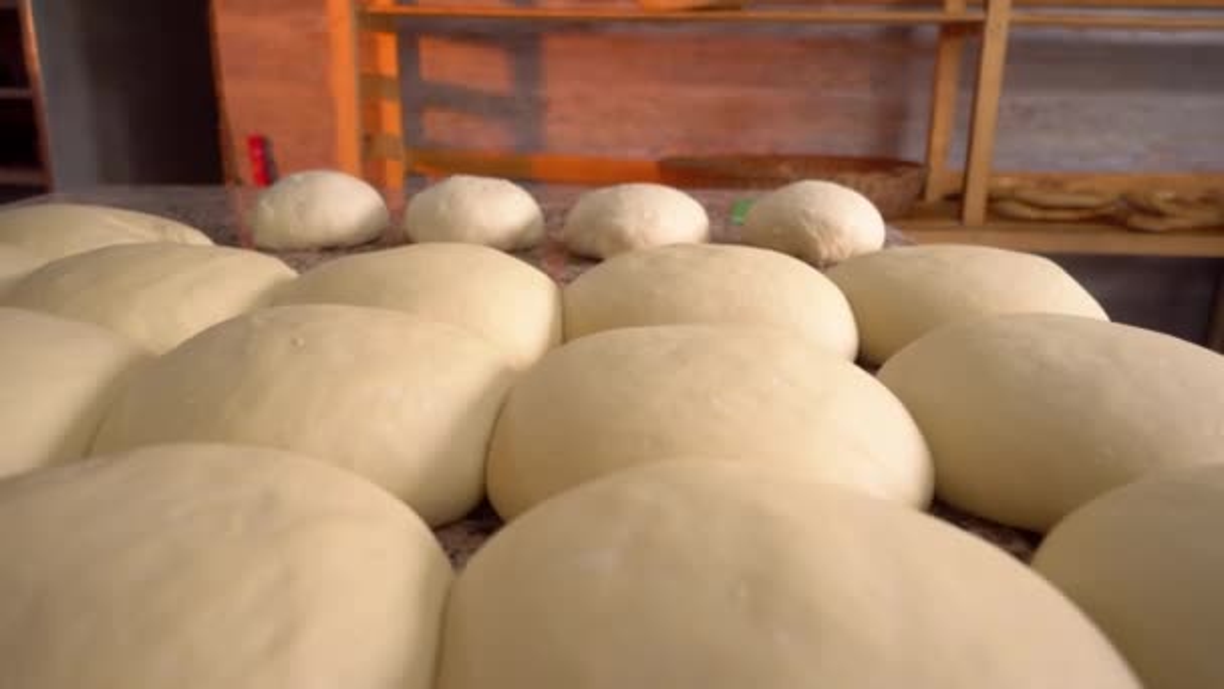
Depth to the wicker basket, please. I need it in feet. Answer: 6.5 ft.
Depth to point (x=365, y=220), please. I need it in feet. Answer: 4.5 ft.
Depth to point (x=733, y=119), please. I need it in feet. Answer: 7.6 ft.
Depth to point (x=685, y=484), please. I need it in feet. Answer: 2.3 ft.
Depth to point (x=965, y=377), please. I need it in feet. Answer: 2.9 ft.
